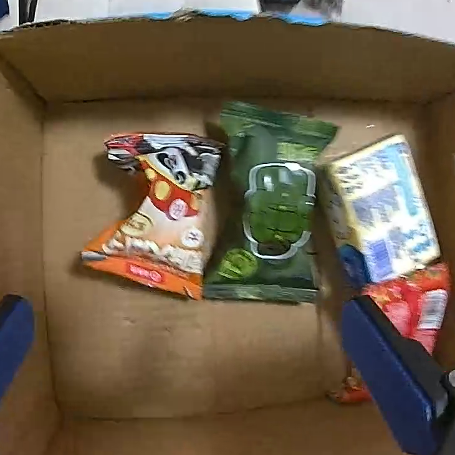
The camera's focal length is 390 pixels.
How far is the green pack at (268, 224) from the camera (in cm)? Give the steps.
Real size ≈ 13.2 cm
Endpoints: (260, 300), (280, 112)
Size in pixels = √((280 − 260)² + (300 − 112)²) = 189 px
Depth = focal length × real size ÷ size in pixels = 390 × 13.2 ÷ 189 = 27.2 cm
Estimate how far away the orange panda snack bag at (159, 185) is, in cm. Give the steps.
Real size ≈ 10.3 cm
Endpoints: (139, 282), (171, 134)
Size in pixels = √((171 − 139)² + (282 − 134)²) = 151 px
Depth = focal length × real size ÷ size in pixels = 390 × 10.3 ÷ 151 = 26.6 cm
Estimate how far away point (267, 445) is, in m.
0.208
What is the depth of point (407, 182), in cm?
24.5
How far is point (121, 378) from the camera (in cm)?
25.9
